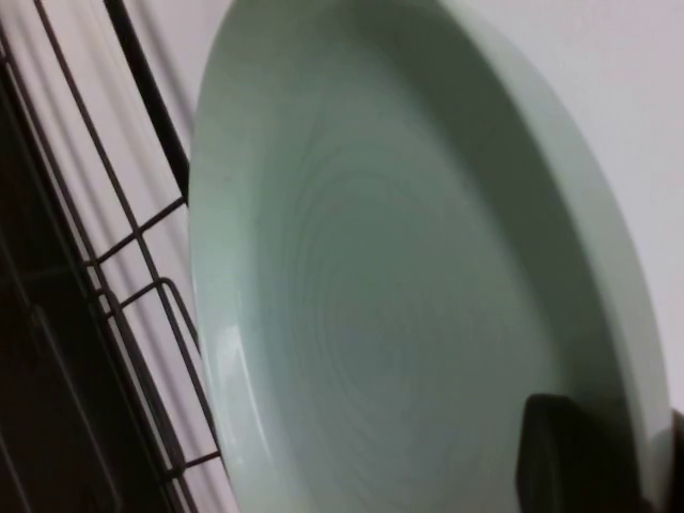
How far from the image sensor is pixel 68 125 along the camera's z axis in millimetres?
359

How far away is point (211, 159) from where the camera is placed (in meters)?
0.233

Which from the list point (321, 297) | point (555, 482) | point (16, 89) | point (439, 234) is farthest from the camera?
point (16, 89)

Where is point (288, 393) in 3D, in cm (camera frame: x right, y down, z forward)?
(-2.0, 4.7, 24.6)

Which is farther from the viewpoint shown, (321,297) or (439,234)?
(321,297)

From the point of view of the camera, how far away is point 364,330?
21.2cm

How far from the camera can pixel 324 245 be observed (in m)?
0.222

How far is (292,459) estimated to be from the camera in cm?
24.1

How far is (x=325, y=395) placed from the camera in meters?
0.232

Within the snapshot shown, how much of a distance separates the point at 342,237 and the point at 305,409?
0.069m

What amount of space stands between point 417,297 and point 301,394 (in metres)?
0.073

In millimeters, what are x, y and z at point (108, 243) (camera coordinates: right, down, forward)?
(-128, -15, 360)

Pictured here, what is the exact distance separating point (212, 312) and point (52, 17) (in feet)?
0.718

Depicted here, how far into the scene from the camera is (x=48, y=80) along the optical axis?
35.7cm

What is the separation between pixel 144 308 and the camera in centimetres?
35.7

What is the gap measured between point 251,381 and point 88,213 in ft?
0.549

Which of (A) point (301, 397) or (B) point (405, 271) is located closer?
(B) point (405, 271)

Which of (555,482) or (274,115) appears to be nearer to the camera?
(555,482)

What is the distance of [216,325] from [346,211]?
0.076 meters

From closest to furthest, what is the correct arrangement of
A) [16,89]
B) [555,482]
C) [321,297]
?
1. [555,482]
2. [321,297]
3. [16,89]

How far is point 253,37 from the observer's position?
7.72 inches

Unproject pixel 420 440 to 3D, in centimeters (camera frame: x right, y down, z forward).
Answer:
(2.5, 5.2, 19.8)
